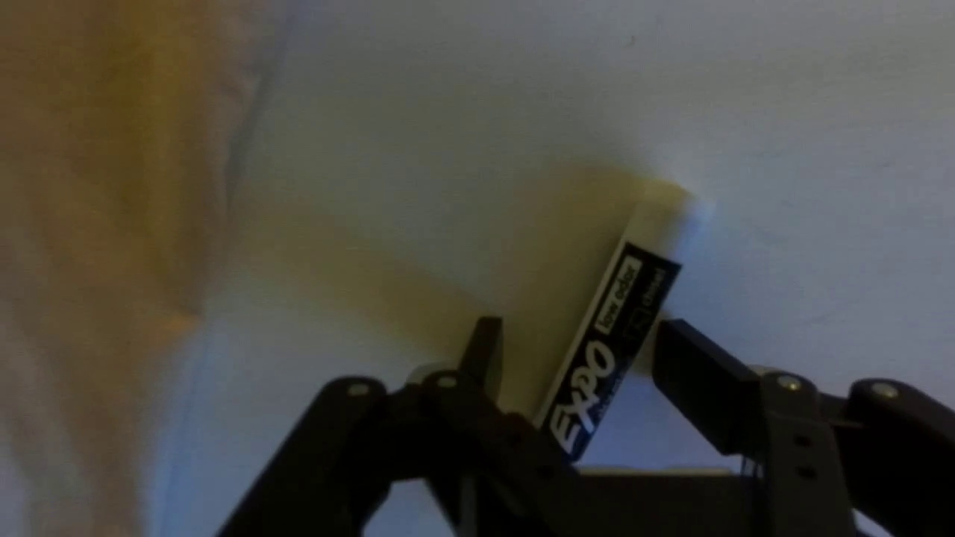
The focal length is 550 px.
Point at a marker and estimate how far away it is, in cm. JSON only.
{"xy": [615, 321], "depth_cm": 15.1}
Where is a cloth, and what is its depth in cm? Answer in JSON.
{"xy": [111, 261], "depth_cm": 16.1}
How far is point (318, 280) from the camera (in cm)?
16.3
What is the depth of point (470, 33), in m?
0.145
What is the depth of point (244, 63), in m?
0.146
